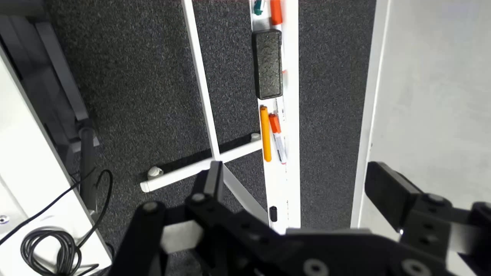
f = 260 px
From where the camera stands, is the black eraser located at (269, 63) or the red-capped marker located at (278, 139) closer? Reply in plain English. Going with the black eraser.
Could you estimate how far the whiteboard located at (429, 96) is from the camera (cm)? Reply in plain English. Depth: 30.7 cm.
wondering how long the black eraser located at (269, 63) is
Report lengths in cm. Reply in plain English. 12.7 cm end to end.
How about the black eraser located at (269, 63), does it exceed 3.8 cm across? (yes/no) Yes
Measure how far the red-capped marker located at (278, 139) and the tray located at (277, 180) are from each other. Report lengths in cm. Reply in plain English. roughly 12.5 cm
